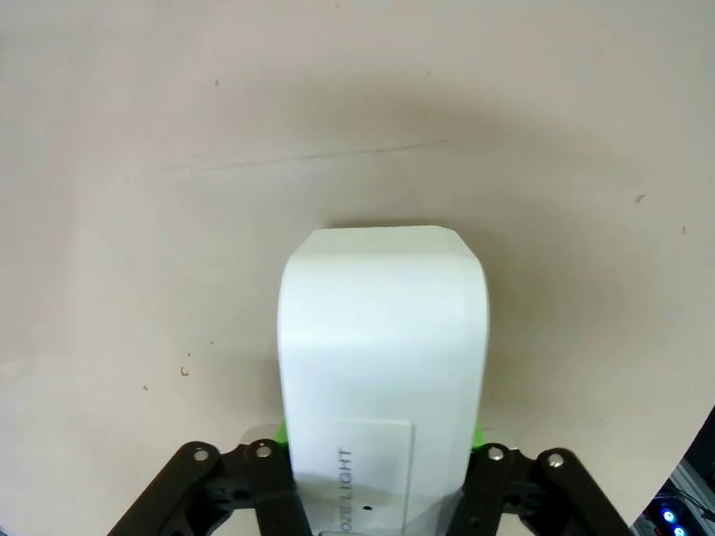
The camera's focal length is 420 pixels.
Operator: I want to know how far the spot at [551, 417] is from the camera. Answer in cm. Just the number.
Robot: 15.8
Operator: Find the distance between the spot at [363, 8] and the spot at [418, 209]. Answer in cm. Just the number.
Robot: 7.3
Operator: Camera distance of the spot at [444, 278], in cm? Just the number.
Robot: 8.8
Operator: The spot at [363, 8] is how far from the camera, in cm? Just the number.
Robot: 12.4
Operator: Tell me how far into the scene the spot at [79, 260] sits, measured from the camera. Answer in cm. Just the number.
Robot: 16.5
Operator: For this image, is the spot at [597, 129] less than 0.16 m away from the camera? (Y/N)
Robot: Y
